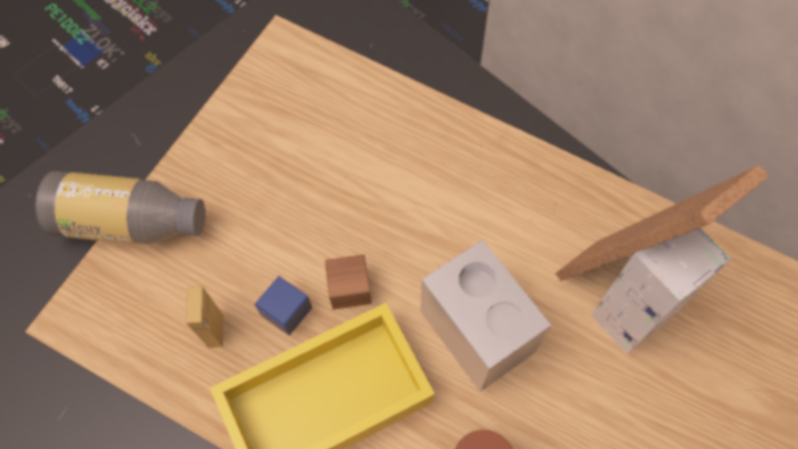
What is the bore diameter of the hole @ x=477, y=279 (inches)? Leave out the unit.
1.1

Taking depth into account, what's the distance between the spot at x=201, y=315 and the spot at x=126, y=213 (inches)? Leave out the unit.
4.5

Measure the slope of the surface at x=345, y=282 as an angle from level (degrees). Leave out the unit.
0

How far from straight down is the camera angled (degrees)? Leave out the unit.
26

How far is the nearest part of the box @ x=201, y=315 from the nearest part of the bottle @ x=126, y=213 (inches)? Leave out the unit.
2.4

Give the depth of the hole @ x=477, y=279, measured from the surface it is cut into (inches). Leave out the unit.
0.6

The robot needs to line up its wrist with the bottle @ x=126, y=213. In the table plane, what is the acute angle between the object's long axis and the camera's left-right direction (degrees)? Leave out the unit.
6

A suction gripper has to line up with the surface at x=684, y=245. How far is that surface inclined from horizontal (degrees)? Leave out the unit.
0

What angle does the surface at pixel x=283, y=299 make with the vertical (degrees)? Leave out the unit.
90

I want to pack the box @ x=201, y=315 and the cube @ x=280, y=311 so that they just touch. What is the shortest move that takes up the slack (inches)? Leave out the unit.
1.2

